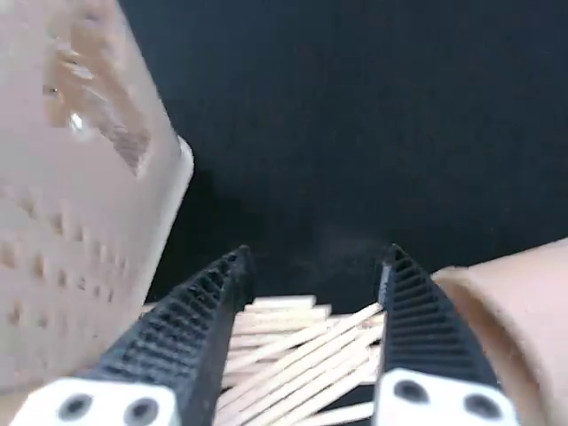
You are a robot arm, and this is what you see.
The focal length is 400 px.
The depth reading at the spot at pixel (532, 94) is 24.0 cm.
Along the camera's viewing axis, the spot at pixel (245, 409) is 20.2 cm out.
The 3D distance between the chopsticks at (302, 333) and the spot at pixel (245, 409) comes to 4.6 cm.
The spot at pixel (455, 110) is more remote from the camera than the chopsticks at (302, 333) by 3.5 cm.
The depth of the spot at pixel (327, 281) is 22.4 cm.
